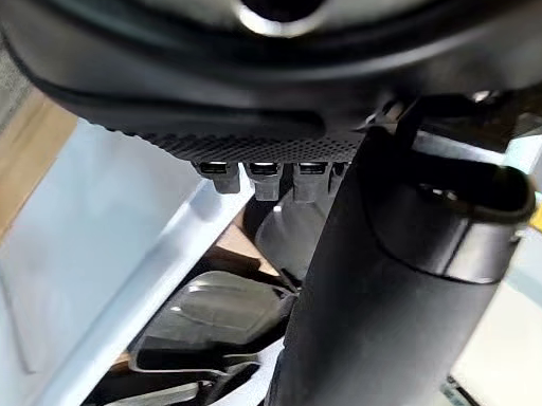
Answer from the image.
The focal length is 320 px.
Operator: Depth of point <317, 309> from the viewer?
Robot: Close to 0.064 m.
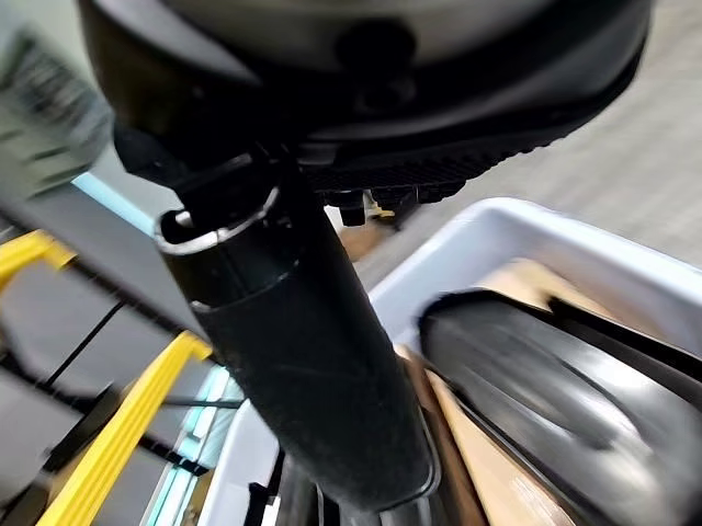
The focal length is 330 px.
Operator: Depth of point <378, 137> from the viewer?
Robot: Close to 0.066 m.
